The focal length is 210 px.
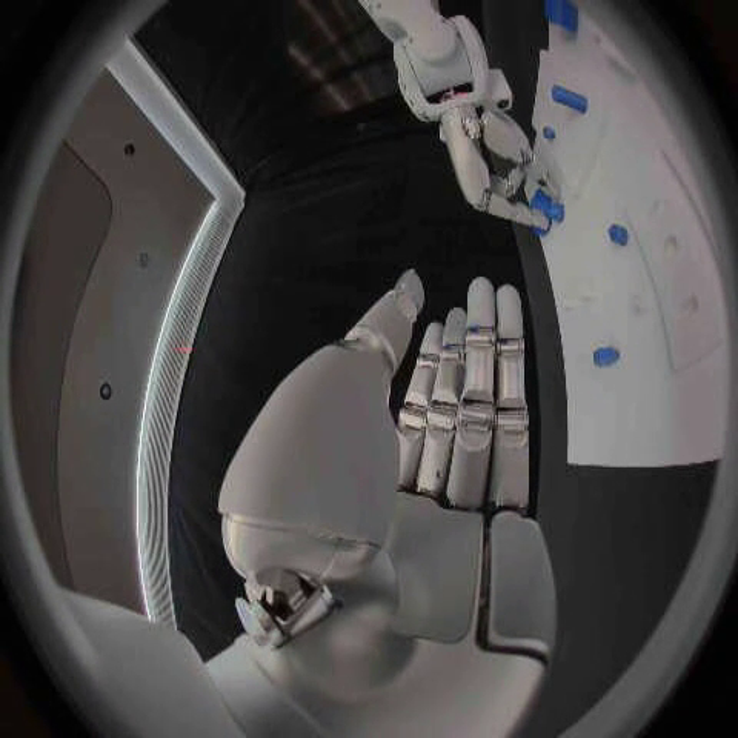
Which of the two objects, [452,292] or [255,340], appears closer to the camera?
[452,292]

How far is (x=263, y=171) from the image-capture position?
1.104 meters

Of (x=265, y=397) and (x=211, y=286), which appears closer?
(x=265, y=397)

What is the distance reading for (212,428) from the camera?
747mm

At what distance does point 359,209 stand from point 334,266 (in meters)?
0.280

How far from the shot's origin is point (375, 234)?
791mm

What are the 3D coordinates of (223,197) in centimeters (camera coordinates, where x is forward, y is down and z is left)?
(100.5, -92.6, 99.2)

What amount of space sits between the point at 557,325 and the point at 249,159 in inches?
67.83

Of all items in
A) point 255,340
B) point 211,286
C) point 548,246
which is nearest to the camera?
point 548,246

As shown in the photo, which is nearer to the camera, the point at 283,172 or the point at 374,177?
the point at 374,177

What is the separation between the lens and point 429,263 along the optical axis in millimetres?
690

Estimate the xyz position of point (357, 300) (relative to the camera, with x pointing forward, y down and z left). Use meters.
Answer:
(0.730, -0.200, 0.051)

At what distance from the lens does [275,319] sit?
80.4 centimetres

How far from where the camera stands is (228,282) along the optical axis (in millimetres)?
978

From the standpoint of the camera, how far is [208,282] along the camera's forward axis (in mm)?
1013

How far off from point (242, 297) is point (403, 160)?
1010 mm

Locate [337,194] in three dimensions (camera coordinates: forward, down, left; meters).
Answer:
(0.932, -0.731, 0.178)

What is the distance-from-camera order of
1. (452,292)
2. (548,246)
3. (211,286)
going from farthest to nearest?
(211,286) → (452,292) → (548,246)

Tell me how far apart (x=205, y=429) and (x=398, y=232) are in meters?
1.089

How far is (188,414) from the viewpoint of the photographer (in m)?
0.811

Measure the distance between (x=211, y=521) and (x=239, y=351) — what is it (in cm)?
62.2

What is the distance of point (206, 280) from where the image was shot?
3.276 ft

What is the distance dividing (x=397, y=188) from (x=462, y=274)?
50.0 centimetres
